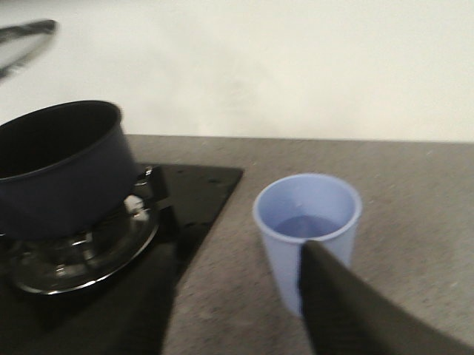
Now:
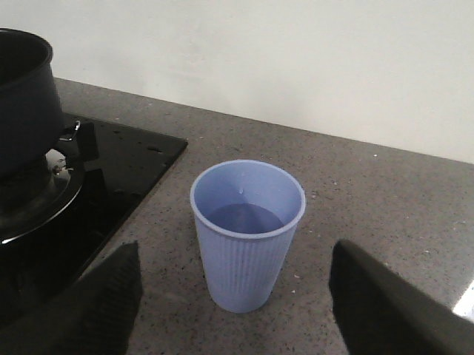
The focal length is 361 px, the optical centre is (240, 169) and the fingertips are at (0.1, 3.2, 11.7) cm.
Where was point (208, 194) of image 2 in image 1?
[270, 210]
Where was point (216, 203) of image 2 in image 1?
[278, 218]
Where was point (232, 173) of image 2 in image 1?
[288, 188]
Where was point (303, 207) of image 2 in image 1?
[358, 209]
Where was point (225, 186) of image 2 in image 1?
[284, 201]
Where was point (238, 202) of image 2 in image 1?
[297, 214]
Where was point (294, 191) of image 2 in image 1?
[347, 195]
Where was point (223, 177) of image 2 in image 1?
[280, 193]
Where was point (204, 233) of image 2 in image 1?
[271, 245]
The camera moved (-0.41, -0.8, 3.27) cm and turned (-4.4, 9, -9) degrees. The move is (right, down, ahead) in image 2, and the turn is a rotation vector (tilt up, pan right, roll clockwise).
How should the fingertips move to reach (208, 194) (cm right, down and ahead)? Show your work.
Match in image 1: (270, 210)
Lens distortion: small
Corrected for the turn = (270, 210) rotated by (4.4, -9, 9) degrees = (209, 182)
Disparity in y = 182 − 194 = -12 px
Pixels from centre = 182 − 169 = 13 px
Depth = (focal length × move down − pixels from centre × move ahead) ÷ disparity = (361 × (-0.8) − 13 × 3.27) ÷ (-12) = (-288.8 − 42.51) ÷ (-12) = -331.31 ÷ (-12) = 27.6 cm
Right of the camera = (x − centre x) × depth ÷ focal length = (208 − 240) × 27.6 ÷ 361 = -2.4 cm
Down from the camera = (y − centre y) × depth ÷ focal length = (194 − 169) × 27.6 ÷ 361 = 1.9 cm
Offset = (right, down, depth) − fingertips = (-2.4, 1.9, 27.6) − (0.1, 3.2, 11.7) = (-2.5, -1.3, 15.9) cm
Would the fingertips close on that exact spot? no
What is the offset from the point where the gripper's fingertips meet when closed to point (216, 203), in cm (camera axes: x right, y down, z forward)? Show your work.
Match in image 1: (278, 218)
Lens distortion: small
Corrected for the turn = (278, 218) rotated by (4.4, -9, 9) degrees = (215, 191)
Disparity in y = 191 − 203 = -12 px
Pixels from centre = 191 − 169 = 22 px
Depth = (focal length × move down − pixels from centre × move ahead) ÷ disparity = (361 × (-0.8) − 22 × 3.27) ÷ (-12) = (-288.8 − 71.94) ÷ (-12) = -360.74 ÷ (-12) = 30.1 cm
Right of the camera = (x − centre x) × depth ÷ focal length = (216 − 240) × 30.1 ÷ 361 = -2.0 cm
Down from the camera = (y − centre y) × depth ÷ focal length = (203 − 169) × 30.1 ÷ 361 = 2.8 cm
Offset = (right, down, depth) − fingertips = (-2.0, 2.8, 30.1) − (0.1, 3.2, 11.7) = (-2.1, -0.4, 18.4) cm
Would the fingertips close on that exact spot? no
